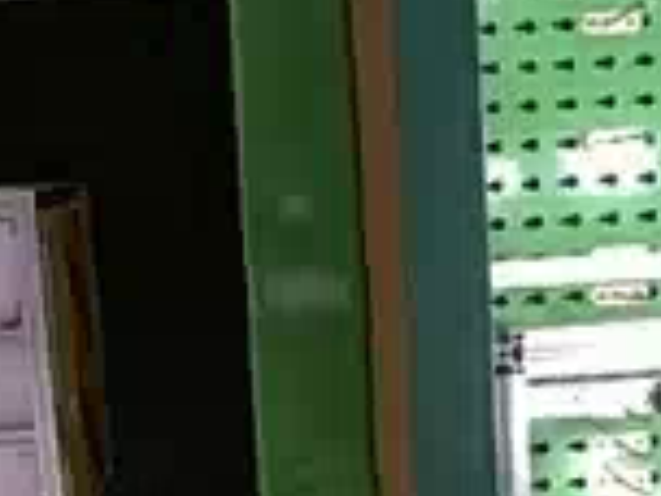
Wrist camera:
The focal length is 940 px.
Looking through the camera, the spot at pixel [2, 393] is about 843mm away.
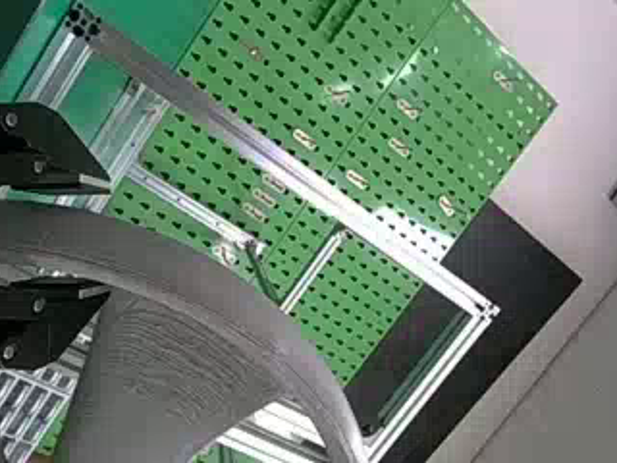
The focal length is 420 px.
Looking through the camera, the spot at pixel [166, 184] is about 1073mm away.
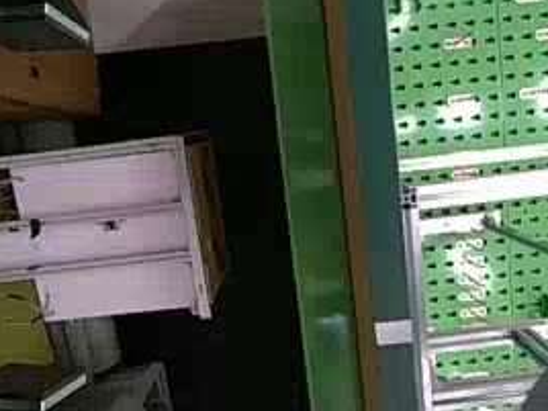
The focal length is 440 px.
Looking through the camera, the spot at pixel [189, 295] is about 893mm away.
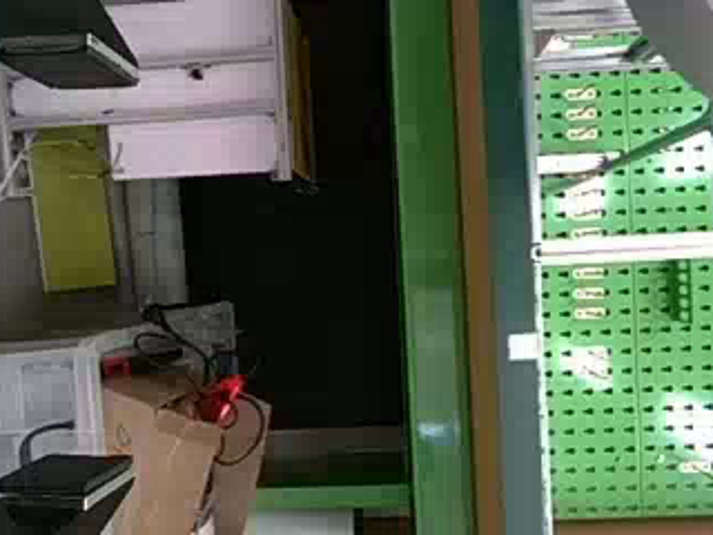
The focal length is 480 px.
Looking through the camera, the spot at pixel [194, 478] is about 687mm away.
